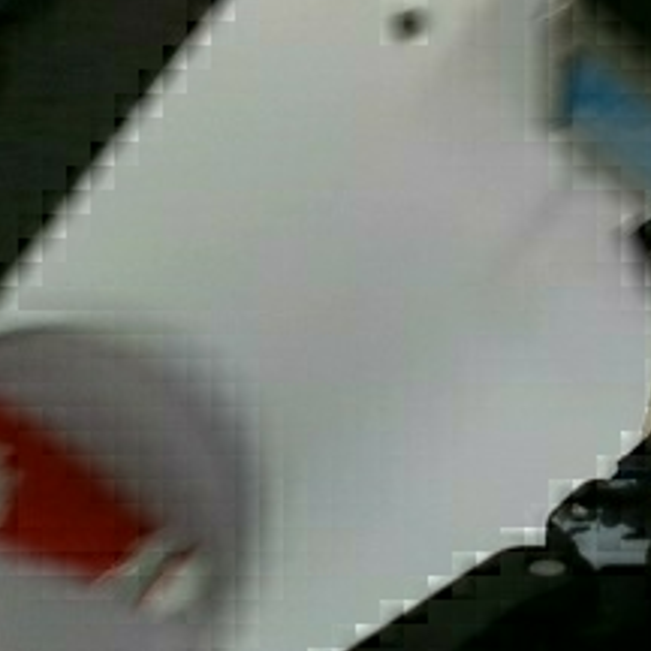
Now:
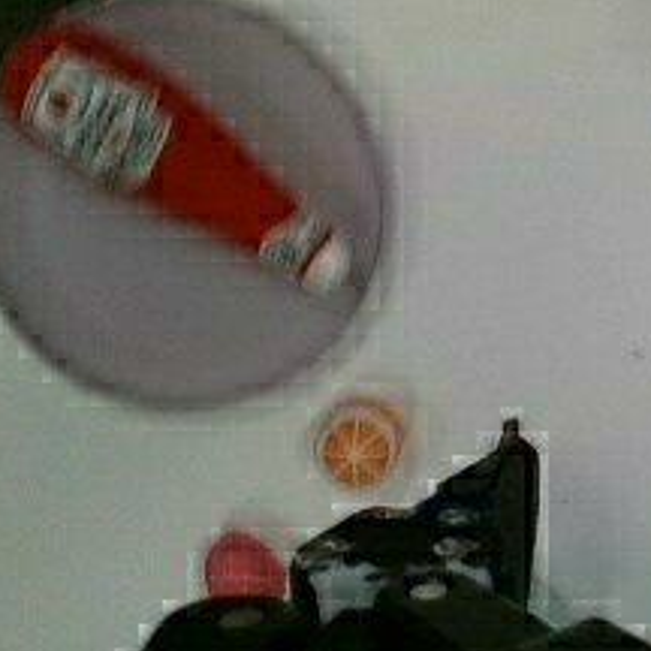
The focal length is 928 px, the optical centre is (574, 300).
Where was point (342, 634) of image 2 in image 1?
on the gripper
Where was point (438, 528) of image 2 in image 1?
on the gripper
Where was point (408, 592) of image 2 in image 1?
on the gripper
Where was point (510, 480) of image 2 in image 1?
on the gripper
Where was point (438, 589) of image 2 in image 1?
on the gripper
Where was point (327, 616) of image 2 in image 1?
on the gripper
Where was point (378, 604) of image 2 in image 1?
on the gripper
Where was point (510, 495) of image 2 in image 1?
on the gripper
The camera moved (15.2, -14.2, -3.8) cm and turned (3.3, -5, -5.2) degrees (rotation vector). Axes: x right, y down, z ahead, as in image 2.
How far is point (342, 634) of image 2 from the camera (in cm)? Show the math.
In image 1: it moves with the camera, so can't triangulate
Depth ≈ 10.1 cm
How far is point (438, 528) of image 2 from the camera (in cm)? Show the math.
In image 1: it moves with the camera, so can't triangulate
Depth ≈ 11.9 cm
